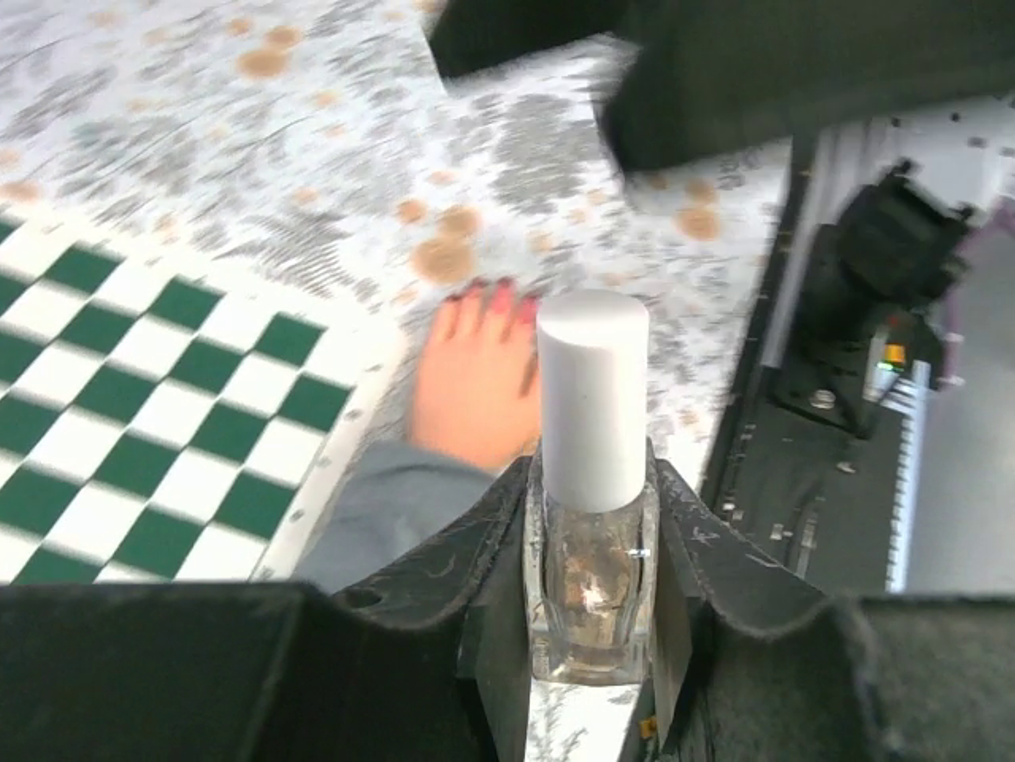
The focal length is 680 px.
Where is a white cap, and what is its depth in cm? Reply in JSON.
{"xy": [592, 321], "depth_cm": 9.0}
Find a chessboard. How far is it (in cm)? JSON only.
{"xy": [157, 389], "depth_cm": 42.5}
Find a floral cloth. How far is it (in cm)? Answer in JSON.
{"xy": [251, 127], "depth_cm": 54.9}
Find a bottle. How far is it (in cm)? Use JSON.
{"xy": [592, 500], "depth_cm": 10.2}
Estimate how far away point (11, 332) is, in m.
0.43
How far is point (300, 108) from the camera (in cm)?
57.0
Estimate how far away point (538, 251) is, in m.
0.54
